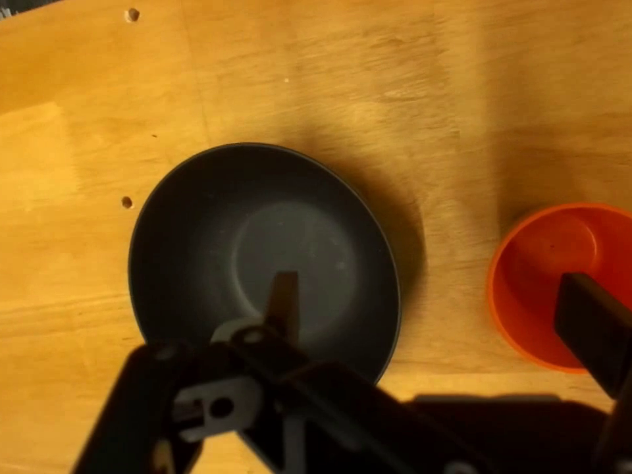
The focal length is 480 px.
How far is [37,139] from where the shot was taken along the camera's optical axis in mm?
398

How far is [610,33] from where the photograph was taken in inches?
10.13

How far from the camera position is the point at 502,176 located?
289 mm

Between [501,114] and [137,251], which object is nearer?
[501,114]

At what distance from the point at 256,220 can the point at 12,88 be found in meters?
0.231

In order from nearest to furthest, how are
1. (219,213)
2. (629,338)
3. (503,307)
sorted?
(629,338) → (503,307) → (219,213)

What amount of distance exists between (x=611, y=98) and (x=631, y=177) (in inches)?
1.81

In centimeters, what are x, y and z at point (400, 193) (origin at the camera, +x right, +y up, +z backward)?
(5.5, 2.8, -31.1)

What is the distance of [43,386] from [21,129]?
227 millimetres

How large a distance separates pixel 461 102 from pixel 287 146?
0.384 ft

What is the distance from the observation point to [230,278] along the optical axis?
355mm

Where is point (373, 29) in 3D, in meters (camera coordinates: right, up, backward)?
(0.036, 0.128, -0.298)

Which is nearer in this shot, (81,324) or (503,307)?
(503,307)

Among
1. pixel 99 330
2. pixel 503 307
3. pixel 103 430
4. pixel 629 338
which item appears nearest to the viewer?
pixel 103 430

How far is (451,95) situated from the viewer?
0.290 m

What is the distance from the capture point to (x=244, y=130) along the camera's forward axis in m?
0.338

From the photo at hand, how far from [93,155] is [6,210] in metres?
0.106

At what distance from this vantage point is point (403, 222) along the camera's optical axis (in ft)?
1.029

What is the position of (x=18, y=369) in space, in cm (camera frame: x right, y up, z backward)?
(-27.0, -12.1, -45.5)

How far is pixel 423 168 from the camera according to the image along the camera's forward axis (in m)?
0.303

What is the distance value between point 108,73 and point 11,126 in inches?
4.14

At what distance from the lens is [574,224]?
27.7 cm
